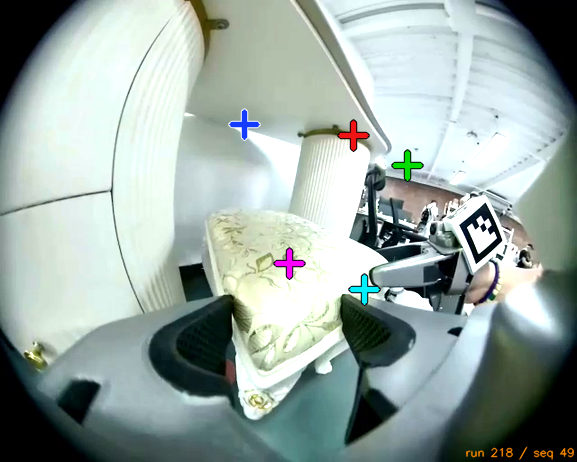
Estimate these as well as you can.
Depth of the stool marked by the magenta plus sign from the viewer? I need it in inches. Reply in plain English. Roughly 4.0 in from the viewpoint.
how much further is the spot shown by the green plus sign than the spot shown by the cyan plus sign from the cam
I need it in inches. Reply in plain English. It's 149.9 in farther away.
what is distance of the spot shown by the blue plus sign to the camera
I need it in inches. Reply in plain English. About 17.8 in from the camera.
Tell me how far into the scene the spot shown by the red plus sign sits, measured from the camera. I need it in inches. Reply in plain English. The camera is 14.8 in from the spot shown by the red plus sign.
